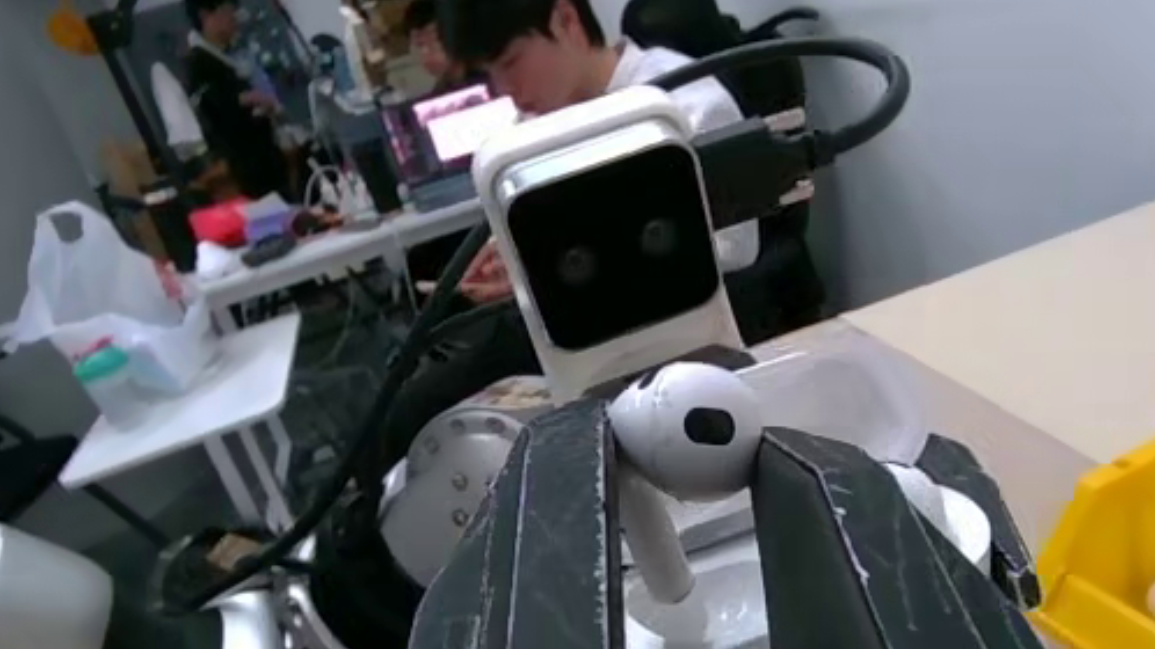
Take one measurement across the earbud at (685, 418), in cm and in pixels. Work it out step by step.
Physical size ≈ 1.6 cm
Edge pixels: (668, 365), (712, 497)
Size in the image = √((712 − 668)² + (497 − 365)²) = 139 px
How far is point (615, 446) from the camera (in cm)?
9.7
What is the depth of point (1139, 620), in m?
0.346
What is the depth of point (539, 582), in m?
0.066
